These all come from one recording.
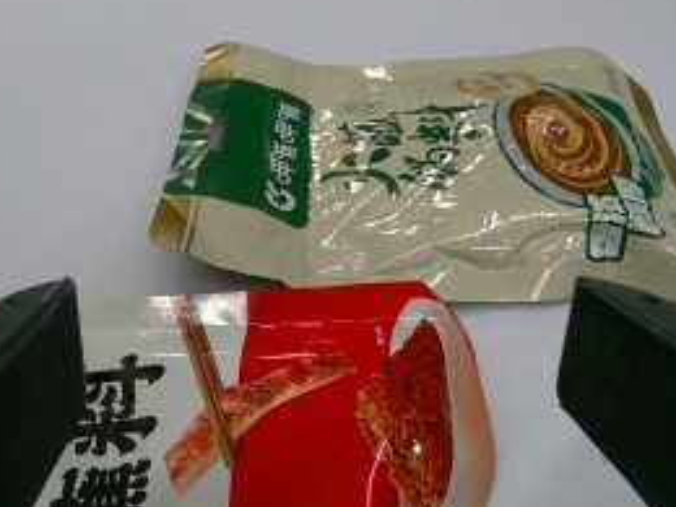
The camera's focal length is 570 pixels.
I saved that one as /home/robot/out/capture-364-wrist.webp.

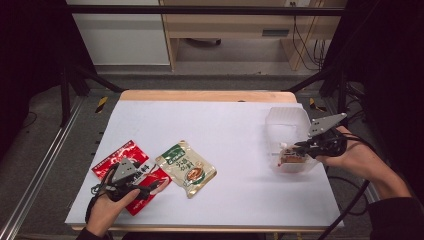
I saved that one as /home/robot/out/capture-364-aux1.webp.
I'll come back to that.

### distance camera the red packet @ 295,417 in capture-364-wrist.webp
The camera is 13.4 cm from the red packet @ 295,417 in capture-364-wrist.webp.

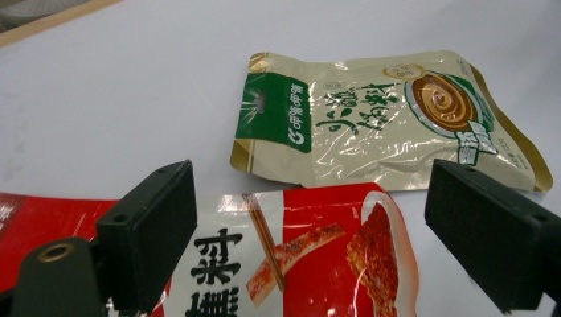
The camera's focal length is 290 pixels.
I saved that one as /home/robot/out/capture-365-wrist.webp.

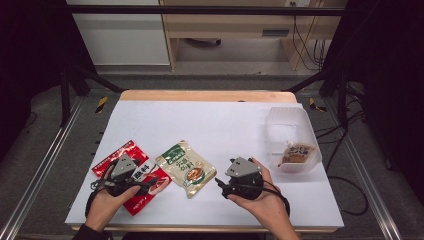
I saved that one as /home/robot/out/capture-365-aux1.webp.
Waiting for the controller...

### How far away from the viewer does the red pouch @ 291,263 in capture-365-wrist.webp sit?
Estimated at 13.1 cm.

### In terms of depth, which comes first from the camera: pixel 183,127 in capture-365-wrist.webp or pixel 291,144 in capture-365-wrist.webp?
Should be pixel 291,144 in capture-365-wrist.webp.

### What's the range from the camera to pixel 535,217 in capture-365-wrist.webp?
I'd estimate 6.2 cm.

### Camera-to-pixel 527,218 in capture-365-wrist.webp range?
Roughly 6.2 cm from the viewpoint.

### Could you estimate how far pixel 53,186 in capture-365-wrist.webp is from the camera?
The camera is 18.6 cm from pixel 53,186 in capture-365-wrist.webp.

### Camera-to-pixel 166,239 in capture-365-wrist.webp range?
That's 7.7 cm.

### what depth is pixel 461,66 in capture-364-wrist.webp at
Pixel 461,66 in capture-364-wrist.webp sits about 25.0 cm away.

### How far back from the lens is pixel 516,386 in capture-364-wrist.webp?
Depth: 16.4 cm.

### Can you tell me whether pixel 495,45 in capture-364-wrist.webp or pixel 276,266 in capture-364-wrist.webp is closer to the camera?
Pixel 276,266 in capture-364-wrist.webp sits closer.

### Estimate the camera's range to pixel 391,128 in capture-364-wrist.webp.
About 21.7 cm from the camera.

